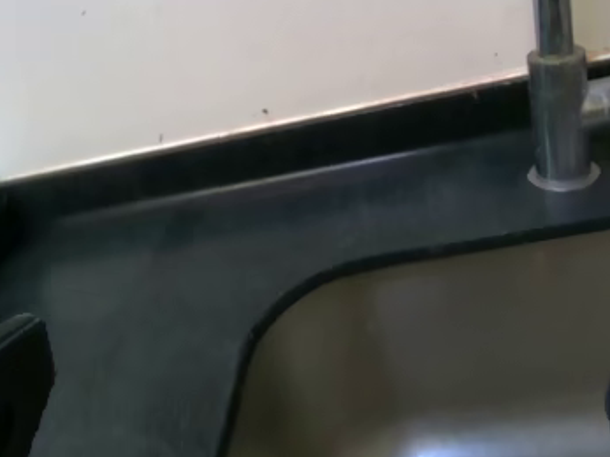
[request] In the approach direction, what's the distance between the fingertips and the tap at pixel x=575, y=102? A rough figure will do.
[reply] 30cm
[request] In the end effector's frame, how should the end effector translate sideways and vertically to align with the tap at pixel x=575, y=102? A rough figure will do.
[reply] right 17cm, down 8cm
